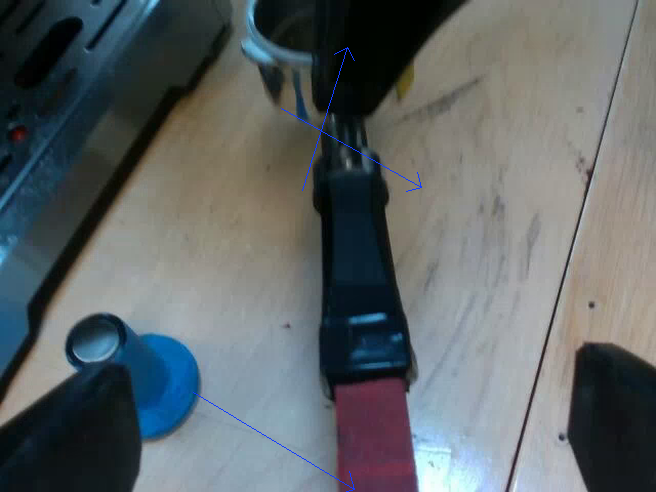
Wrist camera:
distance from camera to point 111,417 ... 11 centimeters
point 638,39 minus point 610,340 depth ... 10 centimeters
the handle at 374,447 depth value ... 16 centimeters
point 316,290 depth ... 33 centimeters
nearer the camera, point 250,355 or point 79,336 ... point 79,336
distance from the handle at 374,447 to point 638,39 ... 36 centimeters
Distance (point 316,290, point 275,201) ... 6 centimeters
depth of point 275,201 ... 36 centimeters
